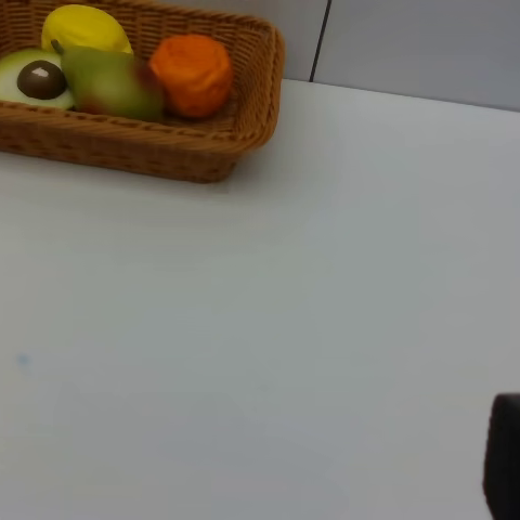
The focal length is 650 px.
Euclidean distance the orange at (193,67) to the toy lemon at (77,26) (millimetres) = 107
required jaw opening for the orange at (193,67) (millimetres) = 62
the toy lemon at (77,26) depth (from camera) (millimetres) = 561
